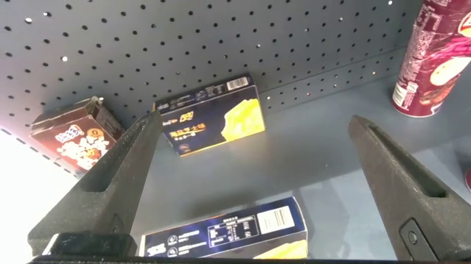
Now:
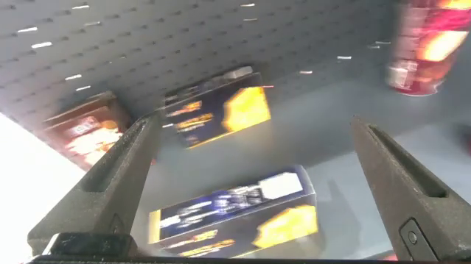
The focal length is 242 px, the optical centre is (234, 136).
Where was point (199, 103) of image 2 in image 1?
[191, 113]
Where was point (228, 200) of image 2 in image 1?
[216, 231]
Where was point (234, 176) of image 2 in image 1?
[224, 190]
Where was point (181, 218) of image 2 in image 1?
[167, 247]
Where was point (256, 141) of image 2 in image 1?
[249, 154]
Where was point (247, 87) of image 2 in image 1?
[243, 99]
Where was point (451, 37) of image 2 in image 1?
[455, 63]
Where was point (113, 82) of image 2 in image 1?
[101, 88]
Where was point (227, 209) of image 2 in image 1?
[215, 242]
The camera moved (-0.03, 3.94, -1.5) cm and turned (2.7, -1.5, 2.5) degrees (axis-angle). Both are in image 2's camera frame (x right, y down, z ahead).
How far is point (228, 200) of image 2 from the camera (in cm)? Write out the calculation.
Match in image 1: (216, 231)
Lens distortion: small
Without the rotation = (216, 231) rotated by (-2.7, 1.5, -2.5) degrees = (227, 245)
Shift in y = 245 − 200 = 45 px
Pixels from centre = 245 − 136 = 109 px
Depth = (focal length × move down − pixels from centre × move ahead) / shift = (242 × 3.94 − 109 × (-1.5)) / 45 = (953.48 − (-163.5)) / 45 = 1116.98 / 45 = 24.8 cm
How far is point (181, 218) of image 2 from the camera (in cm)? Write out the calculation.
Match in image 1: (167, 247)
Lens distortion: small
Without the rotation = (167, 247) rotated by (-2.7, 1.5, -2.5) degrees = (178, 263)
Shift in y = 263 − 218 = 45 px
Pixels from centre = 263 − 136 = 127 px
Depth = (focal length × move down − pixels from centre × move ahead) / shift = (242 × 3.94 − 127 × (-1.5)) / 45 = (953.48 − (-190.5)) / 45 = 1143.98 / 45 = 25.4 cm
